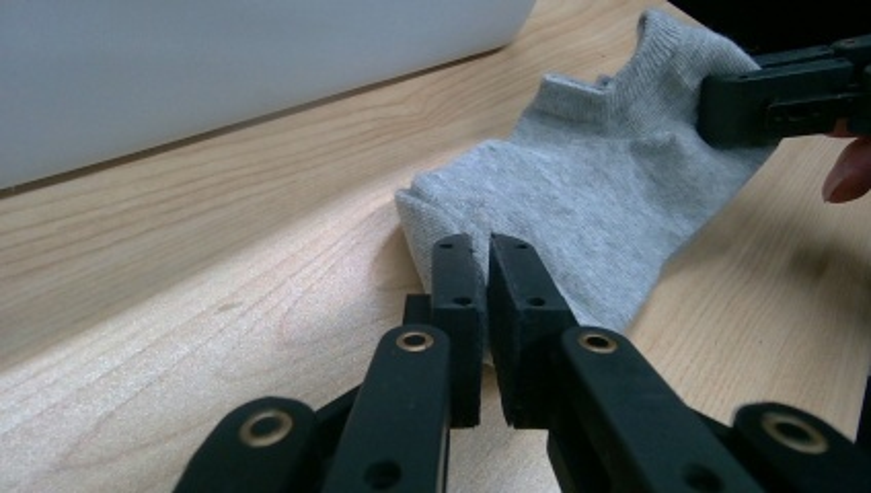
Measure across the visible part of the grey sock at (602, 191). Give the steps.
Actual size ≈ 7.5 cm
Opposite edges: (533, 100), (660, 267)
Size in the image = √((660 - 533)² + (267 - 100)²) = 210 px
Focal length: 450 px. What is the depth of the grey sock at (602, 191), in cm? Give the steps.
Distance from the camera = focal length · actual size / size in the image = 450 · 7.5 / 210 = 16.1 cm
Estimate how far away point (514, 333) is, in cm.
7.6
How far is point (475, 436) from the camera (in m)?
0.113
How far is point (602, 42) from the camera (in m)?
0.291
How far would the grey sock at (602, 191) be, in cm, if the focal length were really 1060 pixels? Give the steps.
Distance from the camera = focal length · actual size / size in the image = 1060 · 7.5 / 210 = 37.9 cm
